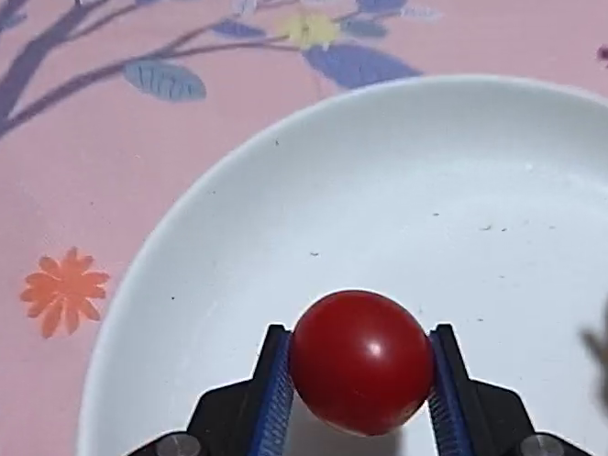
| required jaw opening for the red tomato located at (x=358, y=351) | 1.2 inches. |
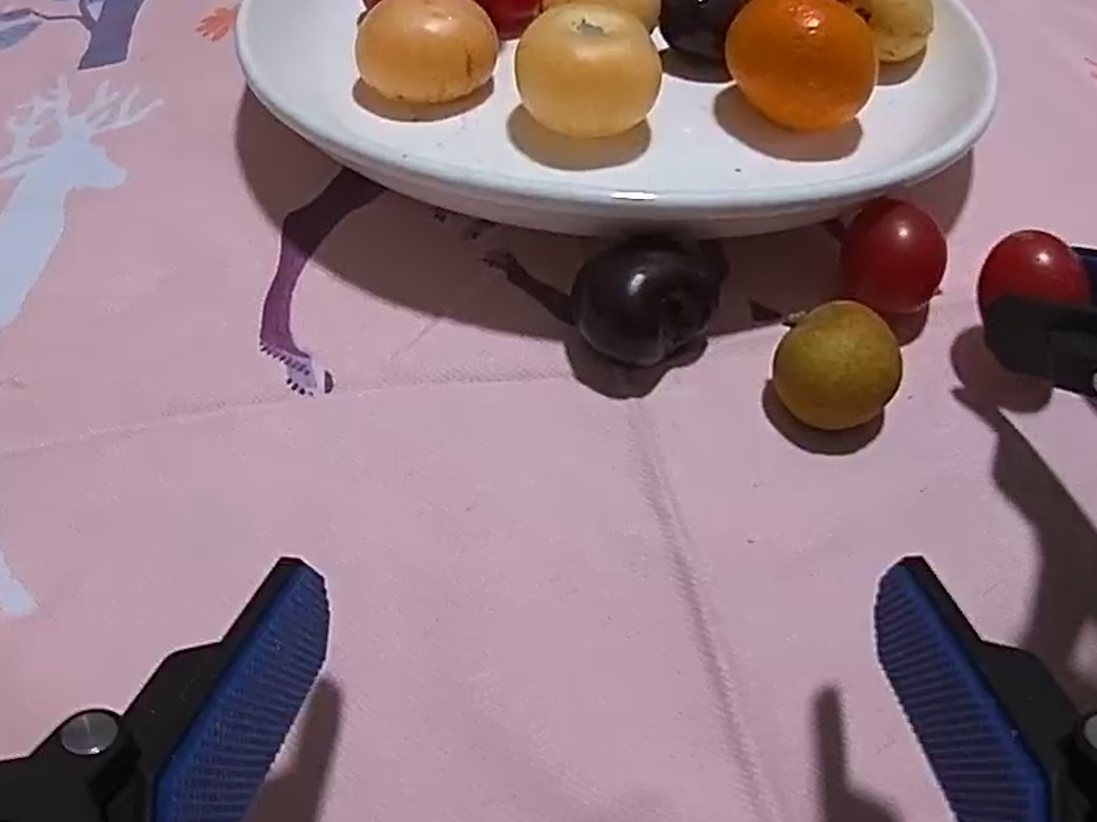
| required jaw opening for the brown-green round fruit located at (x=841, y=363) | 1.1 inches. |
